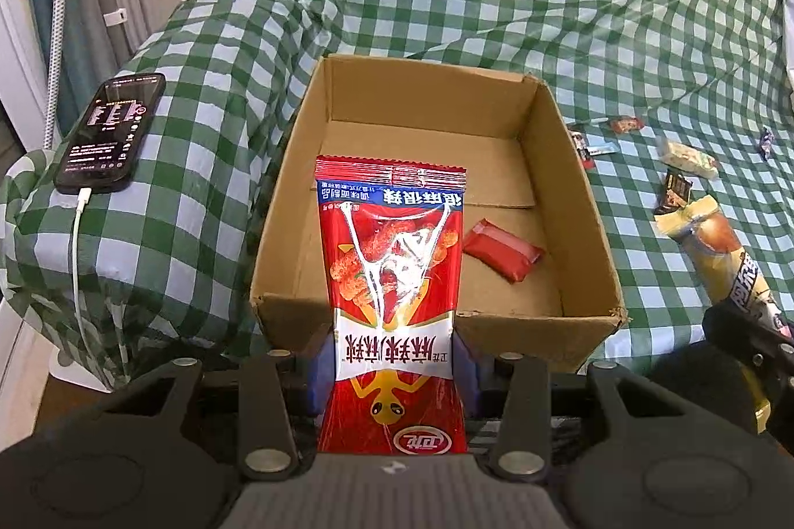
To approach the phone from the side away from the small red sachet at pixel x=502, y=248, do I come in from the right or left, in the camera view?
Left.
To find the phone in a copy of this photo rotated 180 degrees, should you look on the right or left?
Right.
